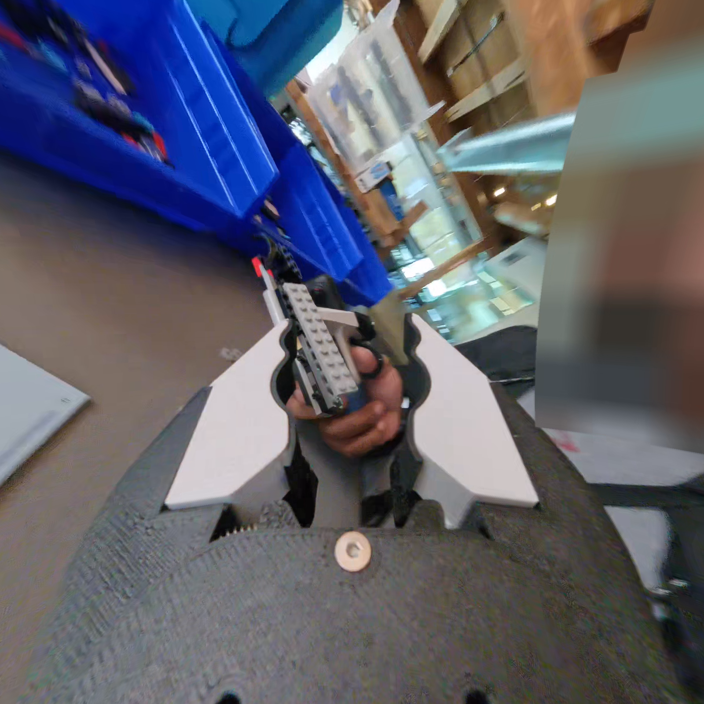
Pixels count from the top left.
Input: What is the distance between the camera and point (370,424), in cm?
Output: 26.8
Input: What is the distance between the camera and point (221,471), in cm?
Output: 6.8
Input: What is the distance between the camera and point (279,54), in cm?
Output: 42.7
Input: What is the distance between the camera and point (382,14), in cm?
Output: 121.9
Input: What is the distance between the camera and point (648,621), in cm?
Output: 4.6
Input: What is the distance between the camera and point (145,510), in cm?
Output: 6.0
